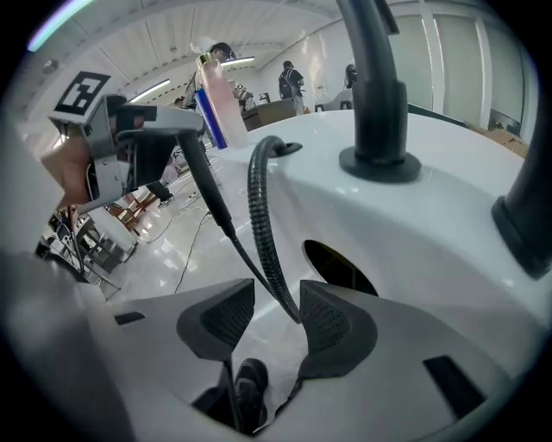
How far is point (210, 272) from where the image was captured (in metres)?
0.749

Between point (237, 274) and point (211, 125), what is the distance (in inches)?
27.81

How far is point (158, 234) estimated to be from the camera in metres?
1.323

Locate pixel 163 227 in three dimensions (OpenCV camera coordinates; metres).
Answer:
(-1.484, 0.131, 1.401)

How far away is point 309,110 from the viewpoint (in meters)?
3.306

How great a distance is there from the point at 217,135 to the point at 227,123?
0.129 meters

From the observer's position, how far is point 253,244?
828 millimetres

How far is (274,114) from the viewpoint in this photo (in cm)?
118.5

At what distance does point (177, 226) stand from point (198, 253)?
0.697m

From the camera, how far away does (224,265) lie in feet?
2.512

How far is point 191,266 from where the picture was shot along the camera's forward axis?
826 mm

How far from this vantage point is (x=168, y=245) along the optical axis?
1086 millimetres

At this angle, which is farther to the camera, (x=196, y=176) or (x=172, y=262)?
(x=172, y=262)

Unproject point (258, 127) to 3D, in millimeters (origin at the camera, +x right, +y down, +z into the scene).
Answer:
(-196, -980, 1249)

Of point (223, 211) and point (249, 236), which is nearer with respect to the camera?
point (223, 211)

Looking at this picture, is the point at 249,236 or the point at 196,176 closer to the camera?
the point at 196,176

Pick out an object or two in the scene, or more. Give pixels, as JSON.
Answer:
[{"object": "hose", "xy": [259, 206]}]

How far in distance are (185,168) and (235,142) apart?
5401mm
